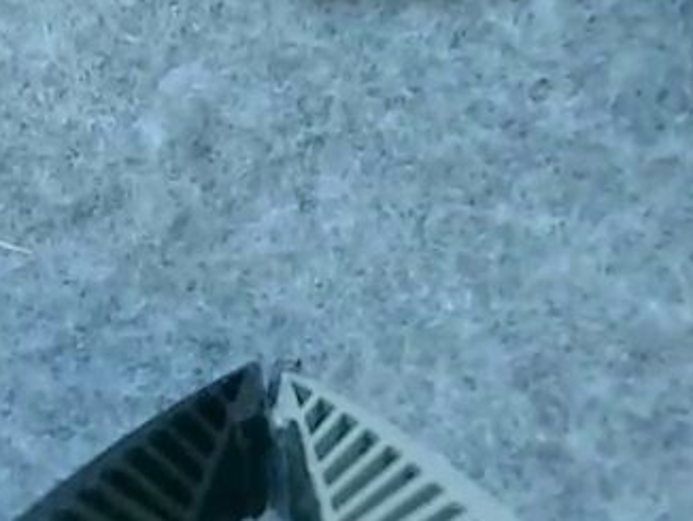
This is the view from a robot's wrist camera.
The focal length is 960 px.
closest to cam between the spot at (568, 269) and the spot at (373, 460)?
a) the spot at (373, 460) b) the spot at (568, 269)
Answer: a)
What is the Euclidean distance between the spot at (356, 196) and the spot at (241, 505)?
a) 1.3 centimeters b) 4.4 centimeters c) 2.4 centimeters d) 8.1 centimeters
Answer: b)
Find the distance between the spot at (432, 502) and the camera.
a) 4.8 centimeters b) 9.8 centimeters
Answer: b)
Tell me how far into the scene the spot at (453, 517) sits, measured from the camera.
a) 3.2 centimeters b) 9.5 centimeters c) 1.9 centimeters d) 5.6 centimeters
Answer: b)
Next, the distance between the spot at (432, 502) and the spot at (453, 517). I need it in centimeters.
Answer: 0.3 centimeters
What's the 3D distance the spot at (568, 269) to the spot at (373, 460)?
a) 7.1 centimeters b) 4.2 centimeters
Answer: b)
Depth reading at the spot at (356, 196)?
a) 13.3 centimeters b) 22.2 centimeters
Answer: a)
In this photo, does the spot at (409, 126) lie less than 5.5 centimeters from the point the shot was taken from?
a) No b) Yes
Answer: a)
